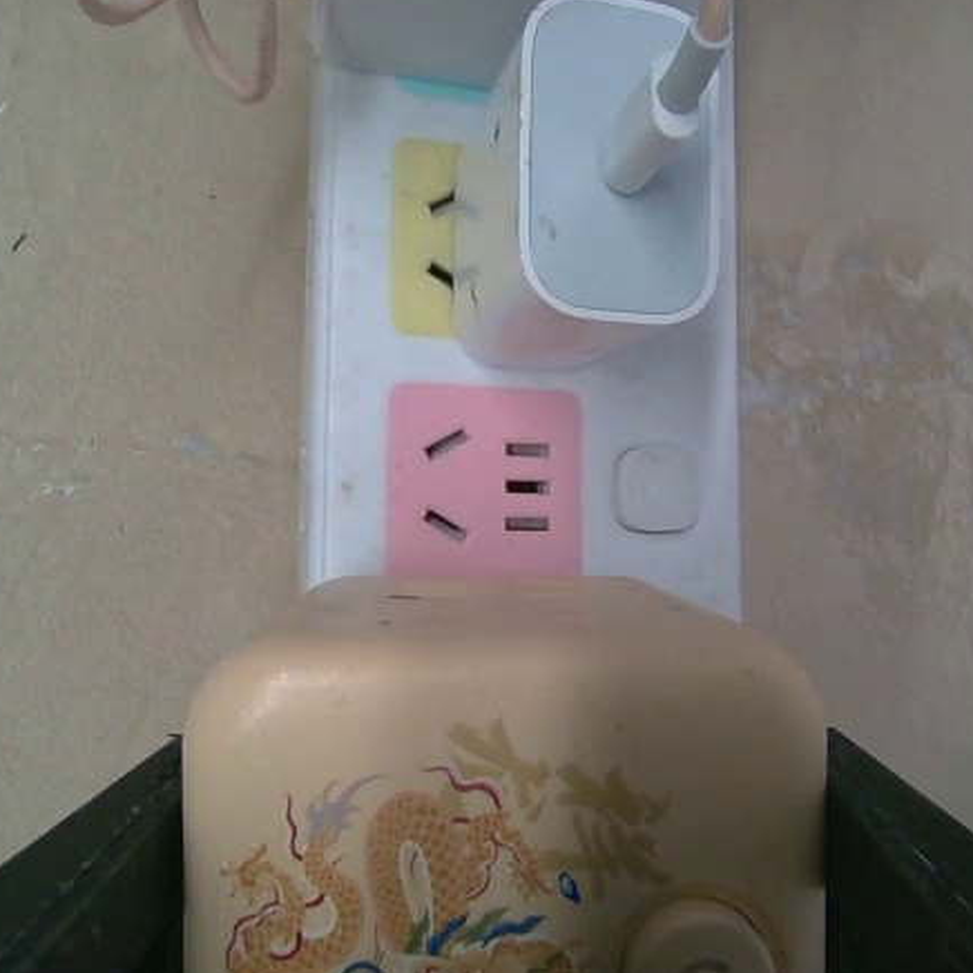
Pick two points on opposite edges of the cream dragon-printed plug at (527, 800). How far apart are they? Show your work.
Actual size ~ 5.8 cm
Edges: (184, 800), (822, 800)
Apparent size = 822 - 184 = 638 px
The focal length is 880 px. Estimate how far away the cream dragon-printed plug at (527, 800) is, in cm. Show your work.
Depth = focal length * actual size / apparent size = 880 * 5.8 / 638 = 8.0 cm
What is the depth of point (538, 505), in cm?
16.7
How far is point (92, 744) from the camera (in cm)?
16.8
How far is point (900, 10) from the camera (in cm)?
24.8
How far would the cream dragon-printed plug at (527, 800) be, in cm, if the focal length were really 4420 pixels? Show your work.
Depth = focal length * actual size / apparent size = 4420 * 5.8 / 638 = 40.2 cm
